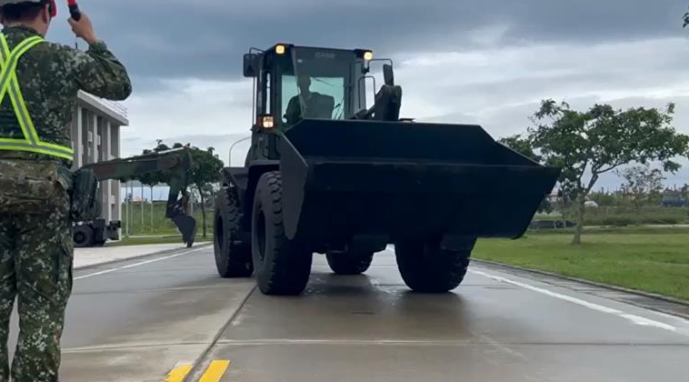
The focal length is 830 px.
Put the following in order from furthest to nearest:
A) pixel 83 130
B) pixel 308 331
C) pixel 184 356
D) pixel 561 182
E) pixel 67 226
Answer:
1. pixel 83 130
2. pixel 561 182
3. pixel 308 331
4. pixel 184 356
5. pixel 67 226

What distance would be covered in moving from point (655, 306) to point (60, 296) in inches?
333

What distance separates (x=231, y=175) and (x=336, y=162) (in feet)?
16.6

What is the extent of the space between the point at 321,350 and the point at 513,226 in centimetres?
334

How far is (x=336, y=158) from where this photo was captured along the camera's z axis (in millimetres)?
9428

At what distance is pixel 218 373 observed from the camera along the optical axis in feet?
18.5

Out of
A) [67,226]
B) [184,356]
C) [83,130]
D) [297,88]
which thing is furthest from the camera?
[83,130]

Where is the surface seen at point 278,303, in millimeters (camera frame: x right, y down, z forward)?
(-769, 1309, 9697)

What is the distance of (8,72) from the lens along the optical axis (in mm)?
3627

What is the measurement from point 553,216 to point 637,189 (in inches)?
961

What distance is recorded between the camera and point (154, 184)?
46.5m

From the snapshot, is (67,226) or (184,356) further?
(184,356)

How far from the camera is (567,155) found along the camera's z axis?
33.3 metres

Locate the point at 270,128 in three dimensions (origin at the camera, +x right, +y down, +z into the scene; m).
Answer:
(-1.04, -0.87, 11.62)

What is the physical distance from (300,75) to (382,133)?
8.55ft

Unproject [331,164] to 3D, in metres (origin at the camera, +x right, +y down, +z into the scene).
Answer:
(-0.13, -0.26, 8.06)

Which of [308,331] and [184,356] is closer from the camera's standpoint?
[184,356]

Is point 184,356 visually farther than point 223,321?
No

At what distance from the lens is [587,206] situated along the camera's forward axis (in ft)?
212

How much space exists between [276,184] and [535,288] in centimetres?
472

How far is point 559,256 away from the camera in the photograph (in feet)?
80.1

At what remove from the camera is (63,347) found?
22.8 ft

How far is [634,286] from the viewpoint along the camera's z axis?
43.5 ft
